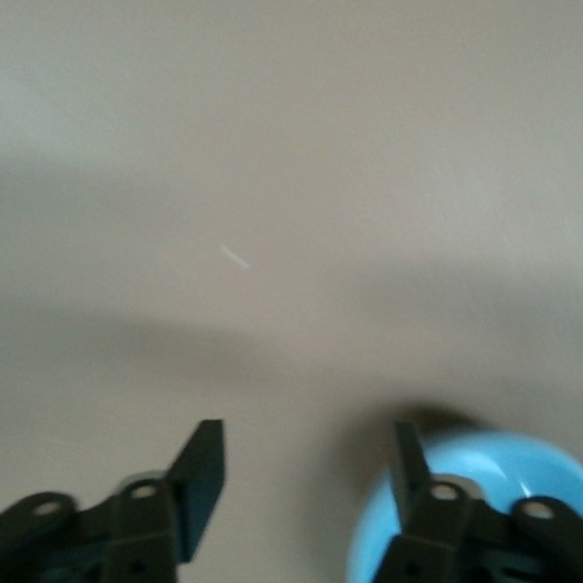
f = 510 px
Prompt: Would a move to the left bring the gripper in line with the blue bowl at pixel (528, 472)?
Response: Nope.

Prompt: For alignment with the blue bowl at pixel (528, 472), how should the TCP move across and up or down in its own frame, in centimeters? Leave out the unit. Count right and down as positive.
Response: [10.9, 4.9]

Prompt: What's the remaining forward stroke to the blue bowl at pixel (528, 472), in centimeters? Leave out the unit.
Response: 9.3

